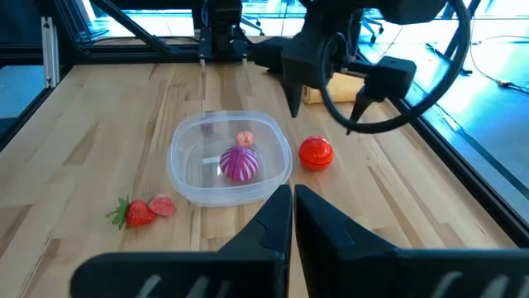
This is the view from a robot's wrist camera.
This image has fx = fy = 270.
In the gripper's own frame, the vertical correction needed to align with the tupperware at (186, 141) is 9.1 centimetres down.
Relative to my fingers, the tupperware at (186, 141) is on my left.
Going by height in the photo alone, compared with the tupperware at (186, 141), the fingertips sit lower.
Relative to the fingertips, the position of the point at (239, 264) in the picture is lower.
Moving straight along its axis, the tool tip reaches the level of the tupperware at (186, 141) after 33.9 centimetres.
